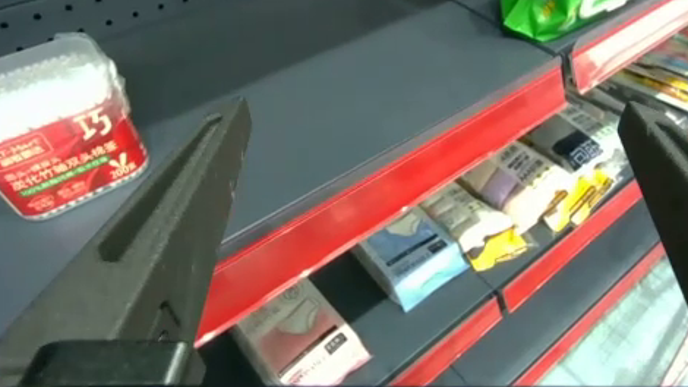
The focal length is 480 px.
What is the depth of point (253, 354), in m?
0.63
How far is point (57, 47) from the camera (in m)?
0.29
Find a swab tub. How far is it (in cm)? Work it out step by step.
Position in the image: (41, 123)
Edge pixels: (9, 55), (65, 209)
Size in pixels = sqrt((65 - 9)^2 + (209 - 55)^2) = 164 px
Real size ≈ 10.0 cm
Depth = focal length * real size / size in pixels = 480 * 10.0 / 164 = 29.3 cm
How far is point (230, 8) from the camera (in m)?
0.52
